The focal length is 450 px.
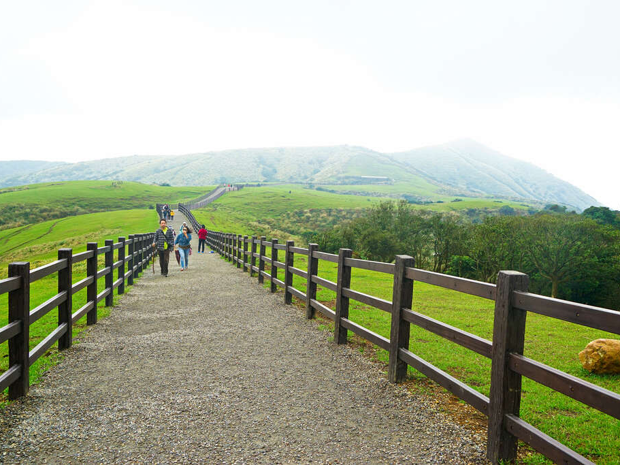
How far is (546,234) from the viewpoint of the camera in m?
38.2

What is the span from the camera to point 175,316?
1002 centimetres

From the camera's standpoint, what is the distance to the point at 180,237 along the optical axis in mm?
19081

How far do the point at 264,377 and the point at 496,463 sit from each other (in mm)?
3109

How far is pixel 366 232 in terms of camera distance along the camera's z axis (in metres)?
52.9

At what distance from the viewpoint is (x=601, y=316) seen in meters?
2.79

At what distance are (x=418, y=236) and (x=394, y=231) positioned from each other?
3.38 meters

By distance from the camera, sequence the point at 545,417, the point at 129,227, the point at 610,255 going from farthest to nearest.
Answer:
1. the point at 129,227
2. the point at 610,255
3. the point at 545,417

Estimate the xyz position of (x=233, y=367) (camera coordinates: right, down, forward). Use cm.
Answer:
(-107, 190, 628)

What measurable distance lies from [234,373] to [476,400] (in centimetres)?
328

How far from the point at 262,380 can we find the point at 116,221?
52.3m

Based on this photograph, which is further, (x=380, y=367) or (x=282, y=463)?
(x=380, y=367)

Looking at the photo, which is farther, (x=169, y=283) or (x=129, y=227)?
(x=129, y=227)

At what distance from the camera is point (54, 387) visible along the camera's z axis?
5.43 meters

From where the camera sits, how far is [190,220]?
51.5 m

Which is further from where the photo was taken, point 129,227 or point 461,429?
point 129,227

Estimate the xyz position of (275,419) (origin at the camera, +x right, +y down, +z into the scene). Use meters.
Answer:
(-0.35, 1.91, 4.56)

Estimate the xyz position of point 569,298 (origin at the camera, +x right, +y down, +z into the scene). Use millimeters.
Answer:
(23907, 6076, 40265)

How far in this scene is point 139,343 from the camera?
25.1ft

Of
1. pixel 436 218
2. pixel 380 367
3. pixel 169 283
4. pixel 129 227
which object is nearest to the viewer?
pixel 380 367

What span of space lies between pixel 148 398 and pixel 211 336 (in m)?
3.02

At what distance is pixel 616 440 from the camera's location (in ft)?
14.0

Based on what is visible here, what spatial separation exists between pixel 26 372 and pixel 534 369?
5.24 metres
